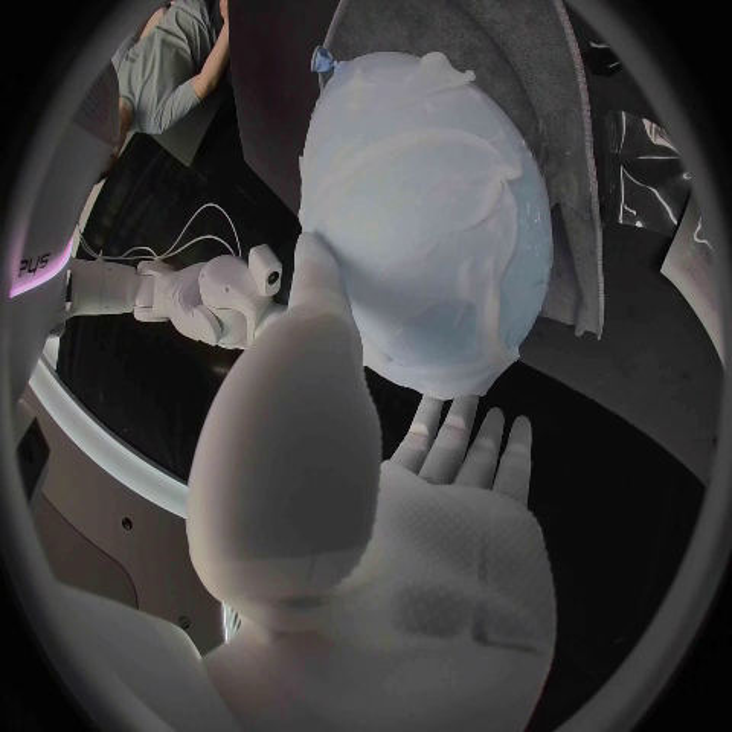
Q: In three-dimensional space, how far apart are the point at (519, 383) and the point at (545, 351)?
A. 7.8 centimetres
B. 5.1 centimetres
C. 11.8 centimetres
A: A
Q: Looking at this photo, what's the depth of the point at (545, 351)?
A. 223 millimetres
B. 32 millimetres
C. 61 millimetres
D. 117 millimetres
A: A
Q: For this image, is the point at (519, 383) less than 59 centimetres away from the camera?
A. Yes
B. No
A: A
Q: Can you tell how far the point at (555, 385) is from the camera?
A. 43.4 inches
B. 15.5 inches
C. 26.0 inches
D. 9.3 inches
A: D
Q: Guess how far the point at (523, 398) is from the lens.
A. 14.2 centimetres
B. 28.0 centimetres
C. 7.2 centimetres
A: B
